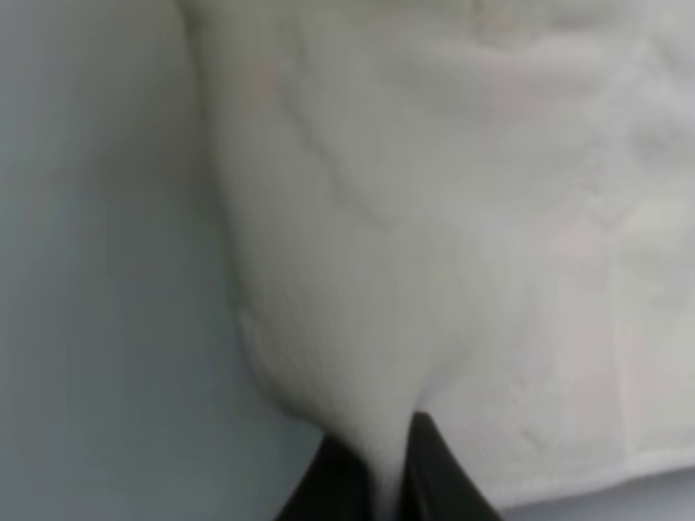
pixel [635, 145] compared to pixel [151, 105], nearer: Pixel [151, 105]
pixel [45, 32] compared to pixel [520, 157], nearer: Pixel [45, 32]
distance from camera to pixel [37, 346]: 17.6 centimeters
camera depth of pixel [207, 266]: 17.9 centimeters
